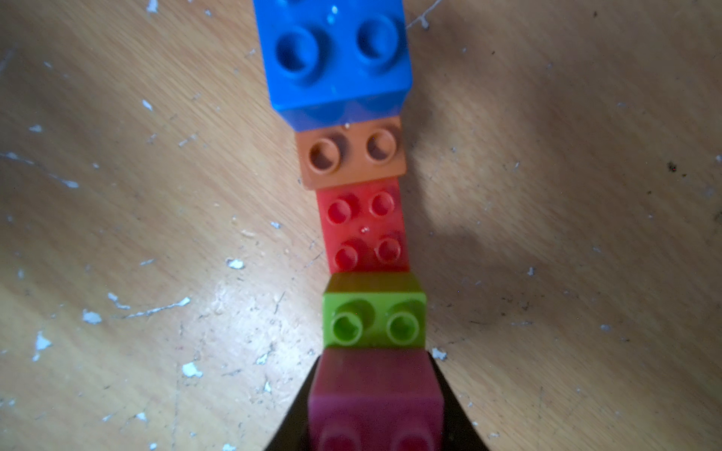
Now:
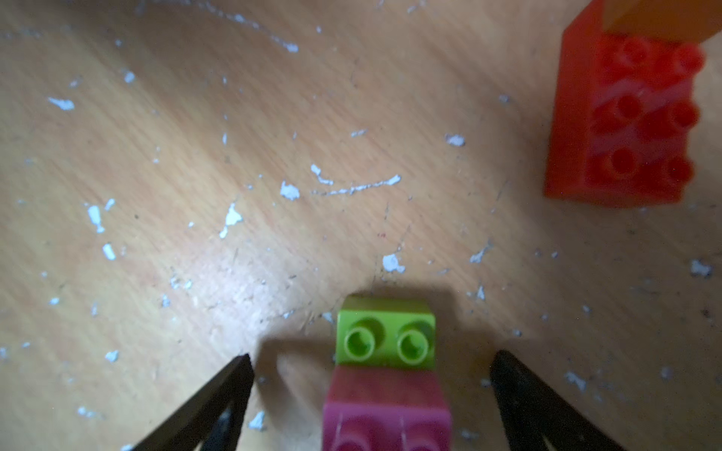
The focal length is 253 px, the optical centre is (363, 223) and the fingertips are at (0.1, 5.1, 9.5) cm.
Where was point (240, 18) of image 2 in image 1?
[13, 156]
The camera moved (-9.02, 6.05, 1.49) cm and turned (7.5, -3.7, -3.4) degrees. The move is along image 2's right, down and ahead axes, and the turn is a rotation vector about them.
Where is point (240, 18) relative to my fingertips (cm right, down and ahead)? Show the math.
In image 1: (13, 156)
Lens distortion: small
Corrected for the turn = (13, 156) rotated by (-7.5, 3.7, 3.4) degrees = (69, 176)
Shift in x = 69 − 240 = -171 px
Pixels from centre = 69 − 363 = -294 px
Depth = (focal length × move right − pixels from centre × move ahead) ÷ shift = (253 × (-9.02) − (-294) × 1.49) ÷ (-171) = (-2282.06 − (-438.06)) ÷ (-171) = -1844 ÷ (-171) = 10.8 cm
Right of the camera ≈ -5.3 cm
Down from the camera ≈ -8.2 cm
Offset = (right, down, depth) − fingertips = (-5.3, -8.2, 10.8) − (0.1, 5.1, 9.5) = (-5.4, -13.3, 1.3) cm
Between the fingers? no
